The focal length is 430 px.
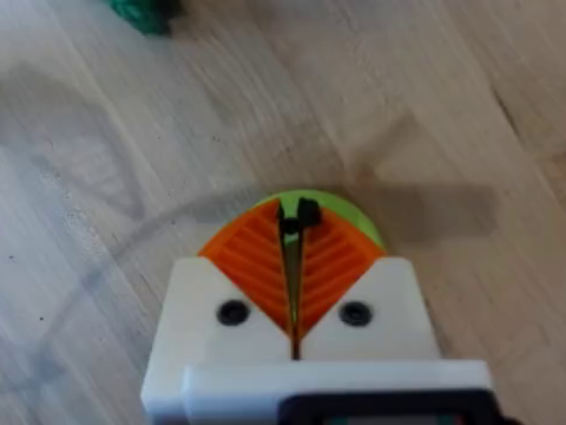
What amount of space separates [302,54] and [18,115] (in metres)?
0.166

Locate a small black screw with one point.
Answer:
(303,213)

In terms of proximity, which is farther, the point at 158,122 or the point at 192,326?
the point at 158,122

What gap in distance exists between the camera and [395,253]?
9.91 inches

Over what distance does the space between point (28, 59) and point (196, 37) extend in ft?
0.314

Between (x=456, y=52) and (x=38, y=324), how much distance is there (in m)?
0.288

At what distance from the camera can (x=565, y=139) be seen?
25.7 centimetres

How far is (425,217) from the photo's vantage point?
25.3 centimetres

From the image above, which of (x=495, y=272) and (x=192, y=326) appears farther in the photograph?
(x=495, y=272)

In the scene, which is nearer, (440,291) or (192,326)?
(192,326)

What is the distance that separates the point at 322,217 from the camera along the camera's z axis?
18.0 cm

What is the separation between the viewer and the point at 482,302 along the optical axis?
0.833ft

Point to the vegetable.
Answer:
[144,12]

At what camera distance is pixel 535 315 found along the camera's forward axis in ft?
0.836

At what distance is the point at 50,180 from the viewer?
244 millimetres

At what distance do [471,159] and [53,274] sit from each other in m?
0.249

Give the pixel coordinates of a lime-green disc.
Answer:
[356, 215]

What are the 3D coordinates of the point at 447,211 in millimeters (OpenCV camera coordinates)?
(97, 0, 254)

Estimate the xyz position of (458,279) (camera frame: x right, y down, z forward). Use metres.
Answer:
(0.103, 0.039, 0.253)

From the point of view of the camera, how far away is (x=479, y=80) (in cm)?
25.5
